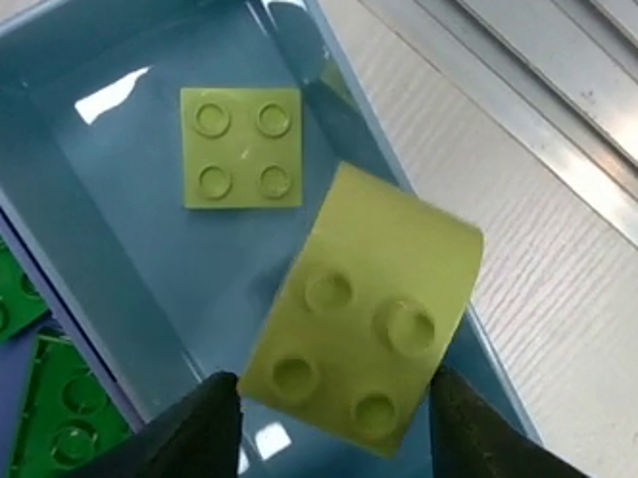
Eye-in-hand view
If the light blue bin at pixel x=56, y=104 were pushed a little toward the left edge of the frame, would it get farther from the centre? yes
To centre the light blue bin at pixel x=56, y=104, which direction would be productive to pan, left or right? left
